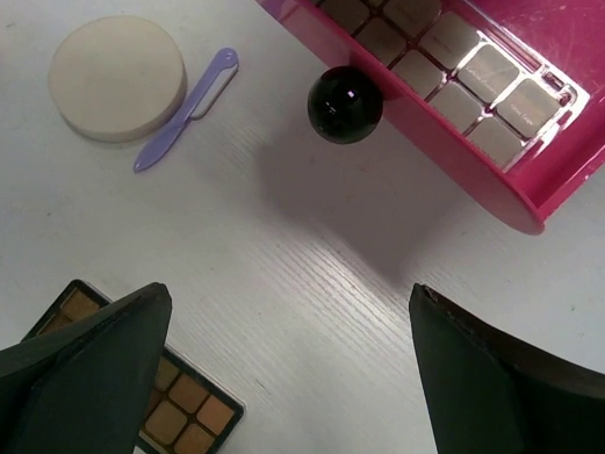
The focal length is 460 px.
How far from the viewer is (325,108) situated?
18.3 centimetres

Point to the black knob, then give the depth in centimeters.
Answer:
(344, 103), 18.1 centimeters

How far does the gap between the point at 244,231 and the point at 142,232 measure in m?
0.065

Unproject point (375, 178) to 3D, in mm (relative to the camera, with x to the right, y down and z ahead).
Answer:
(48, -32, 299)

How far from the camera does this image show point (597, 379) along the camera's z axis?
7.6 centimetres

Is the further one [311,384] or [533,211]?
[311,384]

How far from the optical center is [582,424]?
0.058 m

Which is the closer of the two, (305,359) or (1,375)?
(1,375)

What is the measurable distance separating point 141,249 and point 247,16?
18.0 cm

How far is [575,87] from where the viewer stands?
0.182m

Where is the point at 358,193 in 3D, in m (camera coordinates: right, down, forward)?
(0.036, -0.022, 0.296)

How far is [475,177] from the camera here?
17.1cm

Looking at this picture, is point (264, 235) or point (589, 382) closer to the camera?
point (589, 382)

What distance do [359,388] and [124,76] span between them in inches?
9.82

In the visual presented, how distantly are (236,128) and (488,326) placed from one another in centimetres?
23.6

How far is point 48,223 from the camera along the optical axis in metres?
0.290

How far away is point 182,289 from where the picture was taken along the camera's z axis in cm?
28.0

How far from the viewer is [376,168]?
30.0cm
